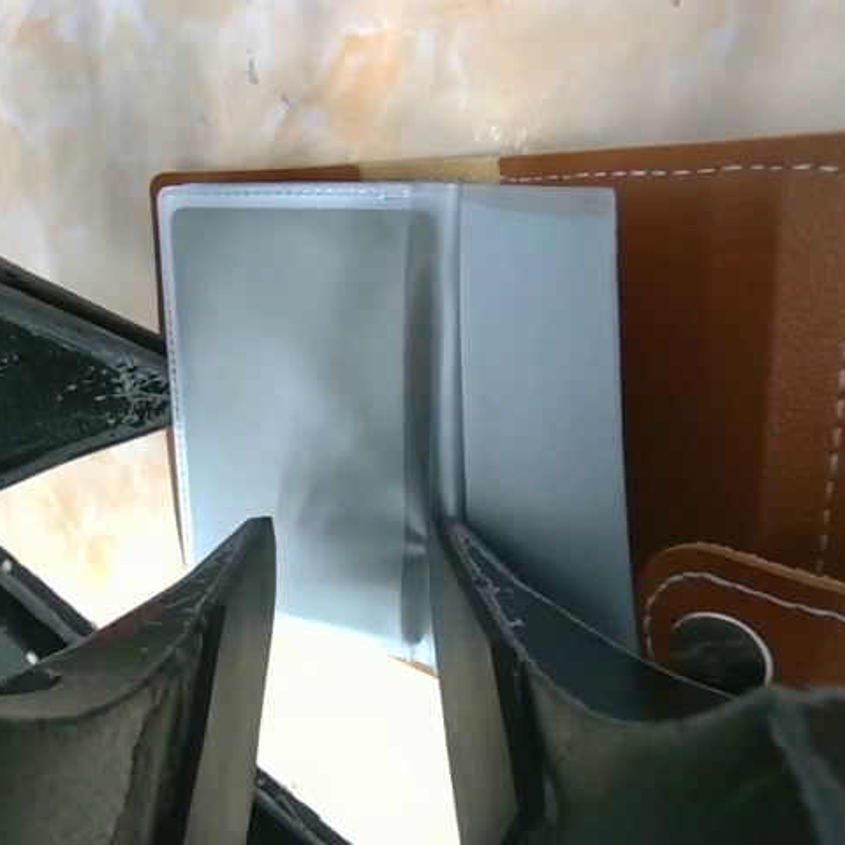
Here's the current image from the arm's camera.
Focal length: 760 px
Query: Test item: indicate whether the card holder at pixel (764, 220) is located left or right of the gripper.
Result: Right.
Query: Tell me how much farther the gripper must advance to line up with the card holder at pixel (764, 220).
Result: About 0.7 cm.
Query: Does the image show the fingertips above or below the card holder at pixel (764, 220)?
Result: Below.
